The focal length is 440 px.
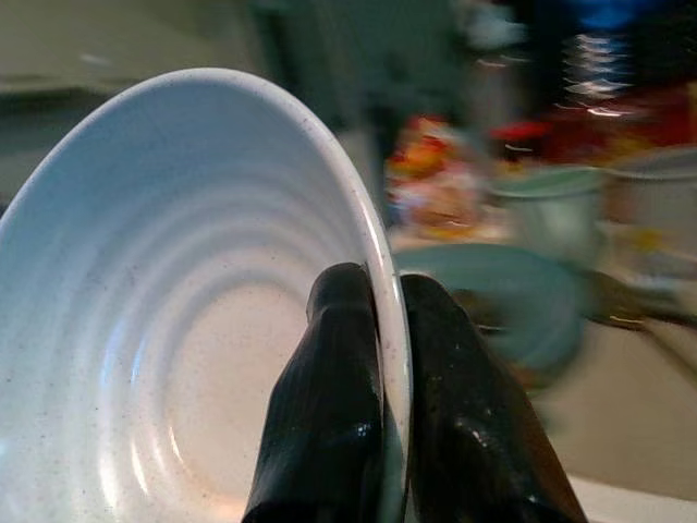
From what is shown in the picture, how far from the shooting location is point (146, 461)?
5.72 inches

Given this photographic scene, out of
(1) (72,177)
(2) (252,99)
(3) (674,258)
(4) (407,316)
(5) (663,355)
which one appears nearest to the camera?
(4) (407,316)

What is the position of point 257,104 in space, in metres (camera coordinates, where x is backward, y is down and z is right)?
(-0.102, -0.034, -0.021)

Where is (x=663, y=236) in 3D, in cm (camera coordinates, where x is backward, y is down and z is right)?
(-31.0, -1.2, 22.0)

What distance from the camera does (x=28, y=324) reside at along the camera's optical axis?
0.153 metres

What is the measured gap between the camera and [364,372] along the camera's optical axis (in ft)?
0.200

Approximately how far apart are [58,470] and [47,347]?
0.041 metres

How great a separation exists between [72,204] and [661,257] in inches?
13.99

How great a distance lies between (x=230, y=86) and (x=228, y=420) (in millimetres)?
92

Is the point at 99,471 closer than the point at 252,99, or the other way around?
the point at 252,99

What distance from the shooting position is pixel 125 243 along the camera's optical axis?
6.10 inches

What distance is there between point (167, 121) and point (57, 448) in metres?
0.115

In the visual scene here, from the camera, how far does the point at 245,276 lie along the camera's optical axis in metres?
0.141

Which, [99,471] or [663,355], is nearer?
[99,471]

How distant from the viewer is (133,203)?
0.489 feet

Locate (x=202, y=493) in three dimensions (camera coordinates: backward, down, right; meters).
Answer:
(-0.129, 0.069, -0.043)

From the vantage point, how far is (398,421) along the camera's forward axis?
63 millimetres

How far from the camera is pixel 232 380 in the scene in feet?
0.440

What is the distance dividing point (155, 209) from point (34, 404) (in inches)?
3.08

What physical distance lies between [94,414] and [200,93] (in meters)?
0.117

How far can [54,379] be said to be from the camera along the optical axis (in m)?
0.155

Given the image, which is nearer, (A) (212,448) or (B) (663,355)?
(A) (212,448)

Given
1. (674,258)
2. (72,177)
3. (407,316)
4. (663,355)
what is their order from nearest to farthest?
(407,316)
(72,177)
(663,355)
(674,258)
